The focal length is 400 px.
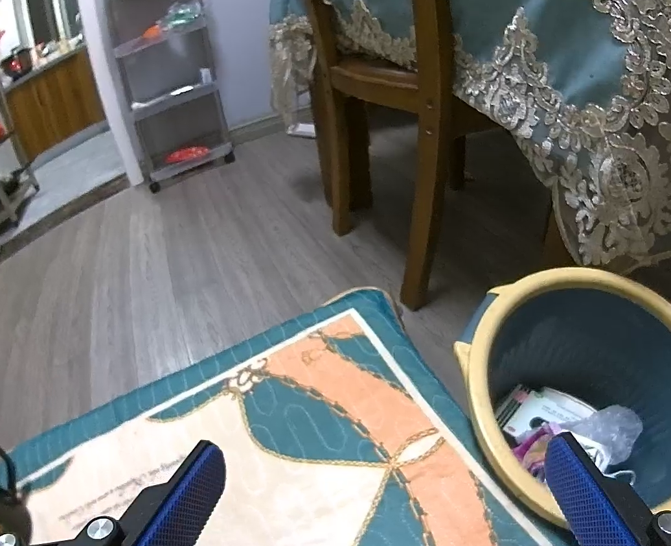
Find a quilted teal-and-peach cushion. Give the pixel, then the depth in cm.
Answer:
(322, 486), 27.9 cm

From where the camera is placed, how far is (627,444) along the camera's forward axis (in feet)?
1.01

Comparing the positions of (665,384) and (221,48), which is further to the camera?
(221,48)

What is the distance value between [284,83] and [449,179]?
20.41 inches

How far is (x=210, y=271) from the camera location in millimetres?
924

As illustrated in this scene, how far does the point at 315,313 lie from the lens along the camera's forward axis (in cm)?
42.1

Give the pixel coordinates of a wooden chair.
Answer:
[386, 65]

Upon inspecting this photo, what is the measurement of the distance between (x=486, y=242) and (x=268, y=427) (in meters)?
0.70

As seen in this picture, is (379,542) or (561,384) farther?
(561,384)

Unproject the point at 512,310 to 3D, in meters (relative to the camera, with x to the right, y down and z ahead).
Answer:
(0.160, 0.031, 0.335)

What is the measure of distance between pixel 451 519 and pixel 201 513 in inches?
8.91

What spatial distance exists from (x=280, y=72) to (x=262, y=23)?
0.76 m

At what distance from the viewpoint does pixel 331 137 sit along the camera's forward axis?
2.737ft

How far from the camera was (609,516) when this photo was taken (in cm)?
5.7

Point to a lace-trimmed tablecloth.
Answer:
(613, 97)

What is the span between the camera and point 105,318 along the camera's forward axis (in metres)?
0.86

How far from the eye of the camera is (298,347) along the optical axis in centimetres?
38.8

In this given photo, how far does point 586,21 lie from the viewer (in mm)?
250

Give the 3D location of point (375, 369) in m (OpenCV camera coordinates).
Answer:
(0.036, 0.087, 0.354)

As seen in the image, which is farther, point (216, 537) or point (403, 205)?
point (403, 205)
